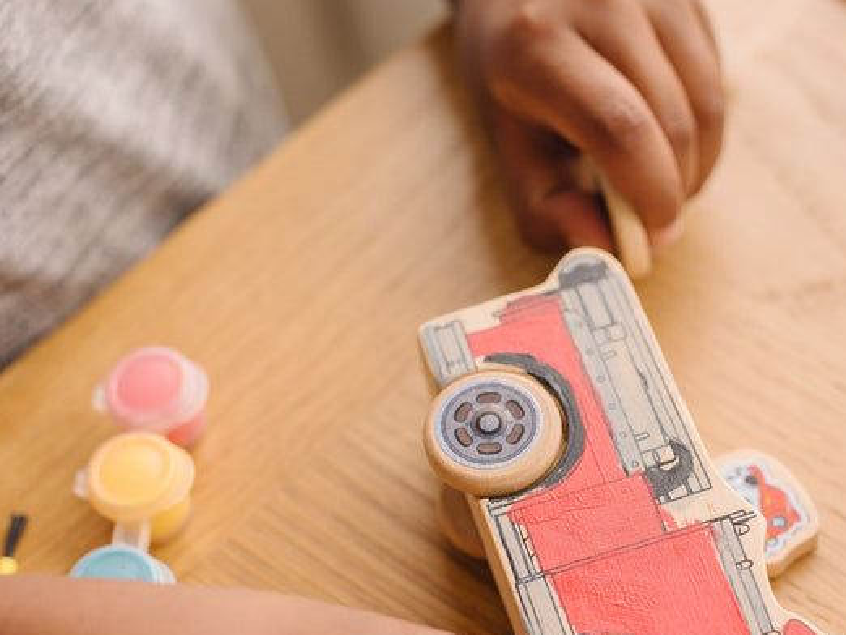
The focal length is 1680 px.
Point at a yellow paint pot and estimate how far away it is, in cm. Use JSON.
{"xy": [141, 481], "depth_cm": 42.4}
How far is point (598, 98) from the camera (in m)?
0.43
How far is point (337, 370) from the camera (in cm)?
45.1
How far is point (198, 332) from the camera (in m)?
0.46
